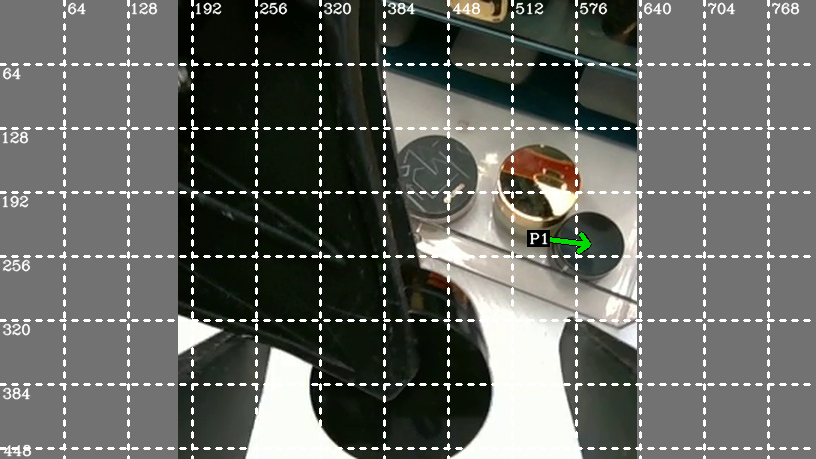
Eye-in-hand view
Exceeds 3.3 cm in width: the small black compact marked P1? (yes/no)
yes
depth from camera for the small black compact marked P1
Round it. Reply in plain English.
About 37 cm.
